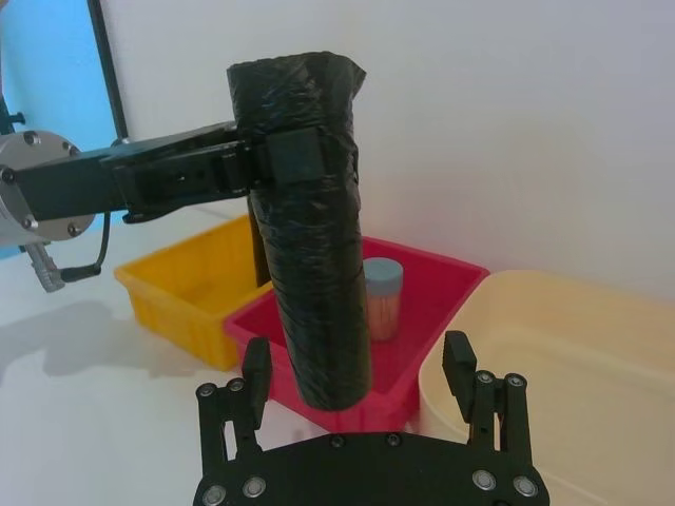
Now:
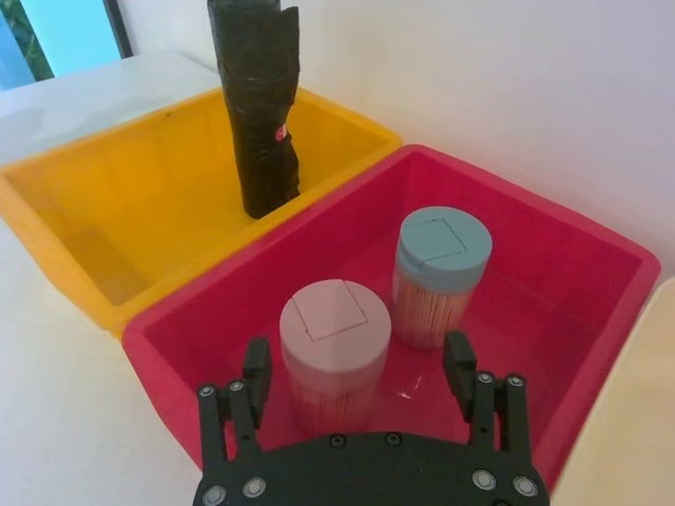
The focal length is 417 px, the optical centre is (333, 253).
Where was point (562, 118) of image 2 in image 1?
[434, 221]
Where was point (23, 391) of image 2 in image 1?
[153, 392]
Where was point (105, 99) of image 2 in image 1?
[150, 237]
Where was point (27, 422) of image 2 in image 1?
[161, 405]
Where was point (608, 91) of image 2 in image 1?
[450, 206]
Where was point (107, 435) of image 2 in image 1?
hidden
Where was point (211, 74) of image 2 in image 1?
[218, 218]
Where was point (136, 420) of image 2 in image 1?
hidden
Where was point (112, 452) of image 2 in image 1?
hidden
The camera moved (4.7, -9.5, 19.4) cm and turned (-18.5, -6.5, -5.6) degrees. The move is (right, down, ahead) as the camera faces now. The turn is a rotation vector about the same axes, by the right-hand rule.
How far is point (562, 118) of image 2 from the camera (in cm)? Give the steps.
Match in image 1: (434, 221)
Lens distortion: small
Corrected for the turn = (434, 221) rotated by (18.5, 6.5, 5.6) degrees = (507, 87)
Disparity in x = 507 − 562 = -55 px
Pixels from centre = 507 − 333 = 174 px
Depth = (focal length × move right − pixels from centre × move ahead) ÷ disparity = (417 × 4.7 − 174 × 19.4) ÷ (-55) = (1959.9 − 3375.6) ÷ (-55) = -1415.7 ÷ (-55) = 25.7 cm
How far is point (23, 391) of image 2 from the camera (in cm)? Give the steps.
Match in image 1: (153, 392)
Lens distortion: small
Corrected for the turn = (153, 392) rotated by (18.5, 6.5, 5.6) degrees = (208, 236)
Disparity in x = 208 − 23 = 185 px
Pixels from centre = 208 − 333 = -125 px
Depth = (focal length × move right − pixels from centre × move ahead) ÷ disparity = (417 × 4.7 − (-125) × 19.4) ÷ 185 = (1959.9 − (-2425)) ÷ 185 = 4384.9 ÷ 185 = 23.7 cm
